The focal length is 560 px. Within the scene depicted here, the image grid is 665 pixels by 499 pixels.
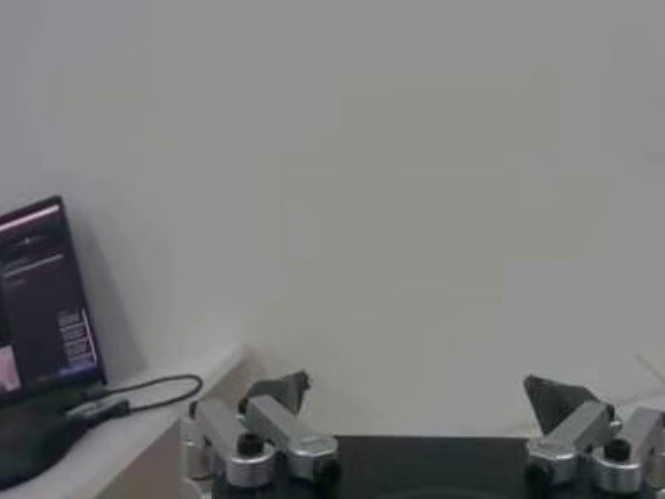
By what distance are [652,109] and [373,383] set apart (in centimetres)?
45.5

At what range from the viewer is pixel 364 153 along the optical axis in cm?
67.1

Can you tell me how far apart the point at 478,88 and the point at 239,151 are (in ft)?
0.981

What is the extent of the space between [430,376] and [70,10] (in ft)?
2.127

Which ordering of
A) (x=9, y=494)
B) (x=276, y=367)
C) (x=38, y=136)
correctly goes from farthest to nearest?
(x=38, y=136)
(x=276, y=367)
(x=9, y=494)

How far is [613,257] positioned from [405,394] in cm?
29.6

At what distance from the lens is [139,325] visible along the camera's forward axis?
75.8 centimetres

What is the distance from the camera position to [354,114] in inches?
26.38

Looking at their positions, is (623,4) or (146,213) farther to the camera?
(146,213)

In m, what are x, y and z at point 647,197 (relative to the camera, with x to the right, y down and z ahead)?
(0.355, -0.059, 0.593)

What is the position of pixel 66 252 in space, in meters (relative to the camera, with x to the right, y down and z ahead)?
(-0.329, 0.004, 0.736)

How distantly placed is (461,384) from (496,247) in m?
0.171

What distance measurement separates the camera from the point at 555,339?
2.070ft

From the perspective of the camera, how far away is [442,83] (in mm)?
641

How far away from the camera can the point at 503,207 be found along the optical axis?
25.00 inches

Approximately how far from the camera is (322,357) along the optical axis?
0.702 meters

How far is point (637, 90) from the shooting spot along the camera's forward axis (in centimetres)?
58.7

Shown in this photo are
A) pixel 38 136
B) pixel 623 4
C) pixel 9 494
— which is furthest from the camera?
pixel 38 136

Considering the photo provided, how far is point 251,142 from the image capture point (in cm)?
70.4

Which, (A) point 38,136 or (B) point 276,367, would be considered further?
(A) point 38,136

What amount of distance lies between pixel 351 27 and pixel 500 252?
31.9 cm

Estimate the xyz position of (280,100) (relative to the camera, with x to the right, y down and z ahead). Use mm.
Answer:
(-62, -181, 691)

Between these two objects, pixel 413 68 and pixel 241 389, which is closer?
pixel 413 68
